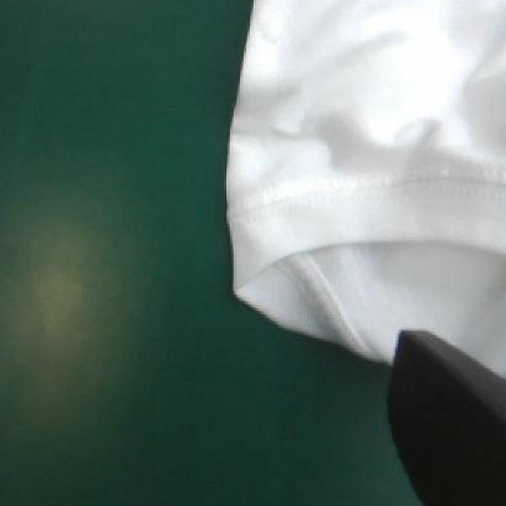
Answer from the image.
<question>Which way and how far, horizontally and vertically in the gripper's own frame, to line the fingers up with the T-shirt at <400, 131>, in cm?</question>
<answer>7.8 cm right, then 2.3 cm up</answer>
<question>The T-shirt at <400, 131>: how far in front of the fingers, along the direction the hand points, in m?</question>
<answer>approx. 0.107 m</answer>
